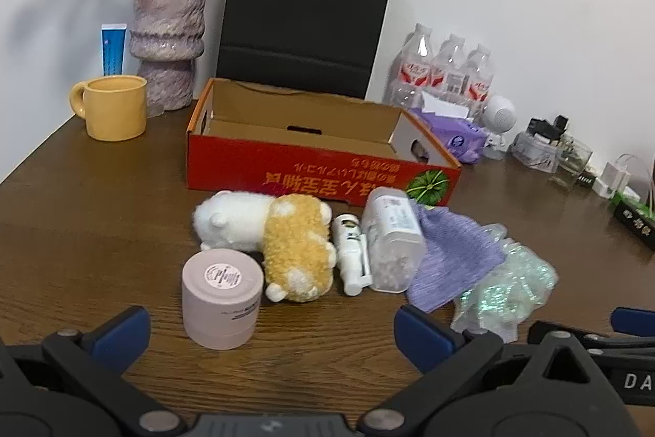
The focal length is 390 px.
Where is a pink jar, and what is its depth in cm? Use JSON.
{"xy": [221, 300], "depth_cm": 23.7}
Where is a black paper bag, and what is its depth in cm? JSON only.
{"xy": [303, 18], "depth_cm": 55.1}
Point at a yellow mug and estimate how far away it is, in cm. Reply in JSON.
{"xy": [115, 107], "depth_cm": 48.7}
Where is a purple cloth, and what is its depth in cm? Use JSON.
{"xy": [457, 260], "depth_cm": 32.5}
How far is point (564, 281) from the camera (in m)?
0.389
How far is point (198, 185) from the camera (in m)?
0.432
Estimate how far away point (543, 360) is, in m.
0.071
